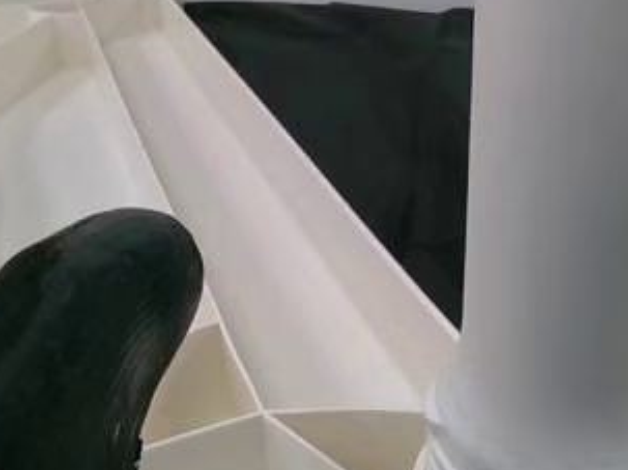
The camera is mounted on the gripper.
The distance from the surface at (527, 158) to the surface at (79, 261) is 6.8 cm.
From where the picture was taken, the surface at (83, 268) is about 8.1 cm away.
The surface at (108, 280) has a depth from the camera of 8.2 cm.
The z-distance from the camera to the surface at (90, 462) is 7.3 cm.
